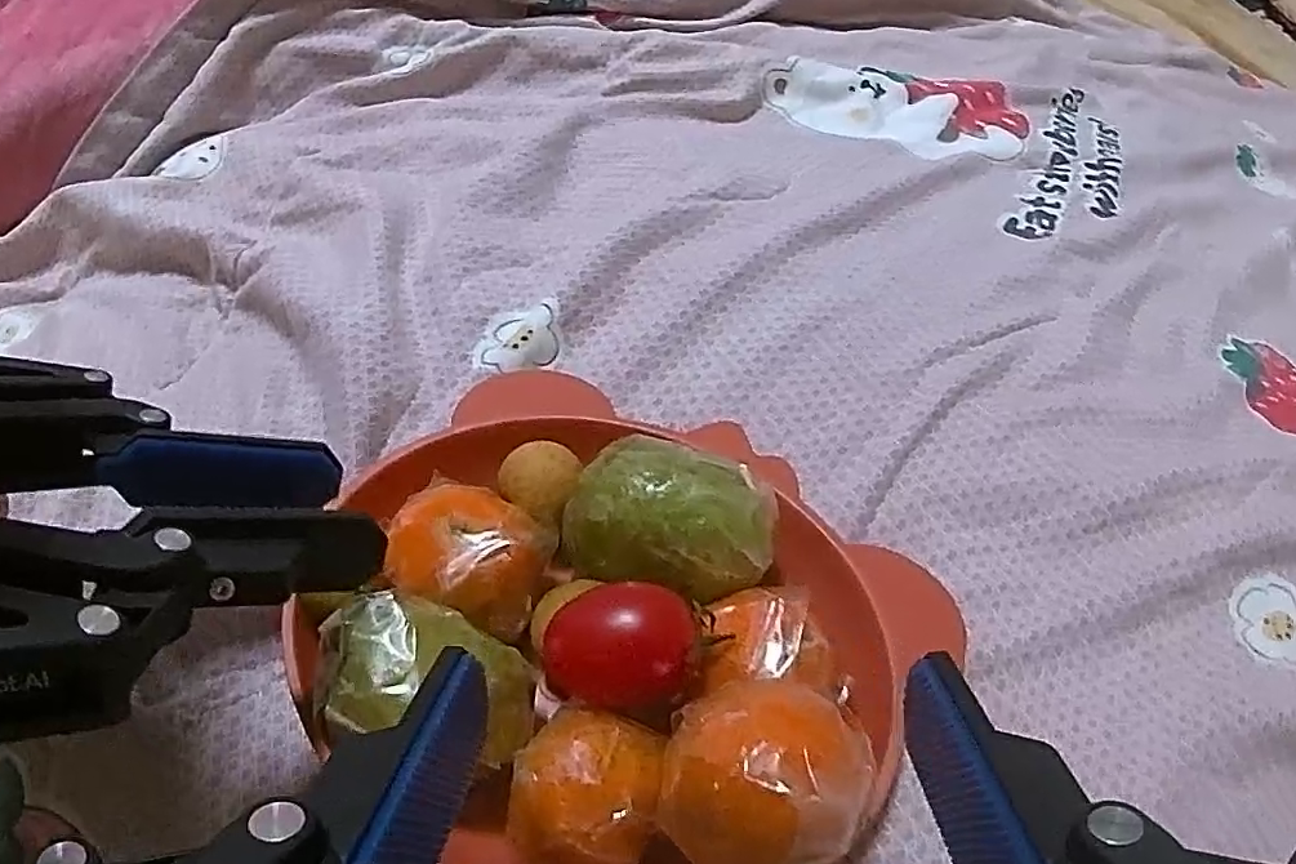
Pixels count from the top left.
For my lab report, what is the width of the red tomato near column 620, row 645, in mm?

Just about 32 millimeters.

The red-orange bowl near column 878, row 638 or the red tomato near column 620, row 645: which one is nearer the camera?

It's the red tomato.

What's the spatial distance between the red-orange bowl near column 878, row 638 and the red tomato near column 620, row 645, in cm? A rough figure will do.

~7 centimeters

